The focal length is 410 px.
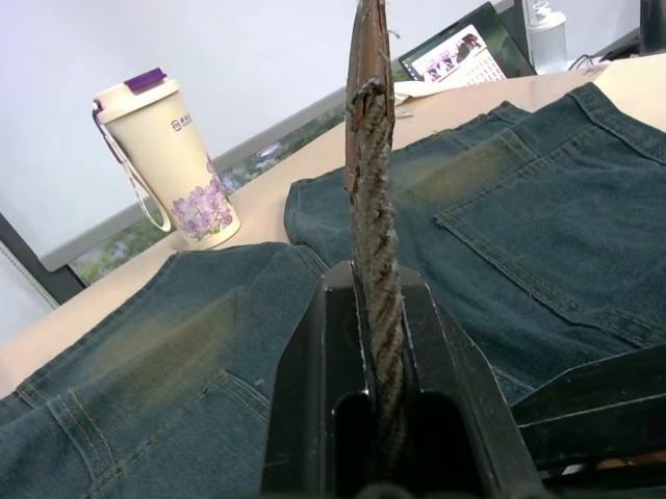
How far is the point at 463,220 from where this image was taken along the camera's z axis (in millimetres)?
301

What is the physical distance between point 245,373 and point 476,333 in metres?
0.14

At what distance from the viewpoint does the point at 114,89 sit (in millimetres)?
384

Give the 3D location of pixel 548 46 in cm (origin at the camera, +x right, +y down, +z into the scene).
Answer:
(50.3, -47.0, 94.0)

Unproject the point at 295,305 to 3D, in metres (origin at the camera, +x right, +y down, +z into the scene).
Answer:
(-0.026, 0.040, 0.284)

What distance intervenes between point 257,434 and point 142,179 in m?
0.31

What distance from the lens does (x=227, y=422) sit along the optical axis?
22.4 cm

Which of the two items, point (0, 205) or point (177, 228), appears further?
point (0, 205)

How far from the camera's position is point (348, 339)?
64mm

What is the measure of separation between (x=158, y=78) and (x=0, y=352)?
339 mm

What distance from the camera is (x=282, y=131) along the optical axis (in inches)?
33.06

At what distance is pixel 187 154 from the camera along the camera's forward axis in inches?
16.38

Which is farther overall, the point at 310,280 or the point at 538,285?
the point at 310,280

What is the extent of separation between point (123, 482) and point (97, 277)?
549mm

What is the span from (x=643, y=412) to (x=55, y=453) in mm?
290

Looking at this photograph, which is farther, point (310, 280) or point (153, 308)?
point (153, 308)

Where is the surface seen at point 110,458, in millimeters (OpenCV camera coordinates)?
(-127, 121, 230)

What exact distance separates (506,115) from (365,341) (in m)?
0.46

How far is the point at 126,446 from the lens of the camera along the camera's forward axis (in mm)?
234

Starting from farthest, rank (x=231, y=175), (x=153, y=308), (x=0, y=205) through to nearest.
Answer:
(x=231, y=175) > (x=0, y=205) > (x=153, y=308)

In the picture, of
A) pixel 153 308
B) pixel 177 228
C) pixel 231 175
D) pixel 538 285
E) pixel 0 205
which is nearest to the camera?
pixel 538 285

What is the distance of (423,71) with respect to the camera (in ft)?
2.72

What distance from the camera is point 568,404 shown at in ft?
0.28
